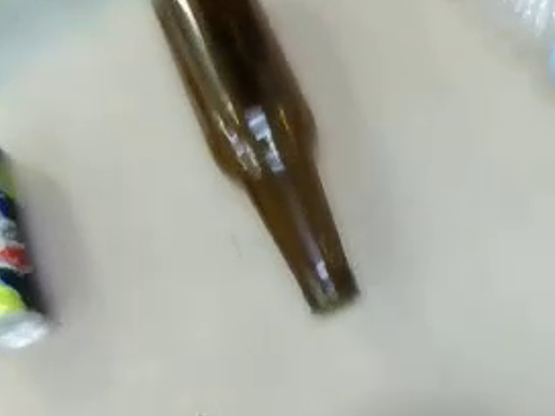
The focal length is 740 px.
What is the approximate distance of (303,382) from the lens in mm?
365

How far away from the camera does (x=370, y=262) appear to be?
36.8 cm

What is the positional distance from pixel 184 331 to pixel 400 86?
17.3 cm

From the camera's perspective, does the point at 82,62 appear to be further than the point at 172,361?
Yes

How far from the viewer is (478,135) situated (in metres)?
0.364

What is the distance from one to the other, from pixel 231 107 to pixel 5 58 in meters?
1.390

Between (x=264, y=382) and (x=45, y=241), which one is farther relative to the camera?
(x=45, y=241)

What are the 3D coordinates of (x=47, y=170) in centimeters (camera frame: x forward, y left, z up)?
(44.1, 14.1, 2.4)

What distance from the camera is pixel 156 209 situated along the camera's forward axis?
0.412 meters

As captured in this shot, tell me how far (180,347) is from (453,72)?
0.672 feet

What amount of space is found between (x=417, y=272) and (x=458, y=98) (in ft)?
0.303

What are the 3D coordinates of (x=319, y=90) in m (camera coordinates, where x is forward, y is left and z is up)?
(0.396, -0.022, 0.063)

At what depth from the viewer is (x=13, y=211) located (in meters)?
0.416

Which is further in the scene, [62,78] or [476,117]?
[62,78]

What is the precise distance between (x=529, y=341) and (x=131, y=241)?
221mm

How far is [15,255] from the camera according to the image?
1.313 ft

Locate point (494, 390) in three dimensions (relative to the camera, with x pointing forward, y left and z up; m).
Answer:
(0.335, -0.103, -0.087)

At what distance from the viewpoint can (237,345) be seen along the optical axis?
0.379 m

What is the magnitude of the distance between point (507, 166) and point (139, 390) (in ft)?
0.746

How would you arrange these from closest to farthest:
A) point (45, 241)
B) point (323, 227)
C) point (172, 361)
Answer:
point (323, 227), point (172, 361), point (45, 241)

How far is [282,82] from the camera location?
1.176 feet

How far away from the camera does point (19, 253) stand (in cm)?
40.2

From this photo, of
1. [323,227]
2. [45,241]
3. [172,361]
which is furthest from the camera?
[45,241]
